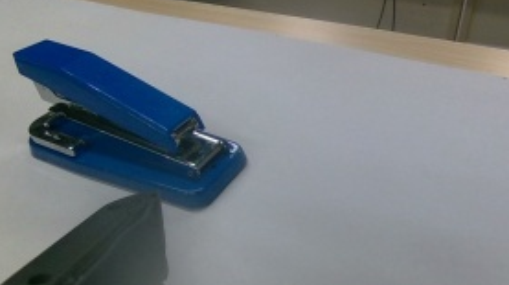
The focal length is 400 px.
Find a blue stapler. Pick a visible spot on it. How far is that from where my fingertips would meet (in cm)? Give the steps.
Where the fingertips would meet: pixel (343, 202), depth ≈ 11.2 cm
Blue stapler: pixel (116, 133), depth ≈ 21.9 cm
Forward = object depth - fingertip depth = 21.9 - 11.2 = 10.7 cm
Right of the fingertips ≈ -11.6 cm
Down from the fingertips ≈ -3.2 cm
Distance = √(forward² + right² + down²) = √(10.7² + (-11.6)² + (-3.2)²) = 16.1 cm
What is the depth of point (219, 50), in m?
0.35
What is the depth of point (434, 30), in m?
1.37
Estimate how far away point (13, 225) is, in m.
0.20
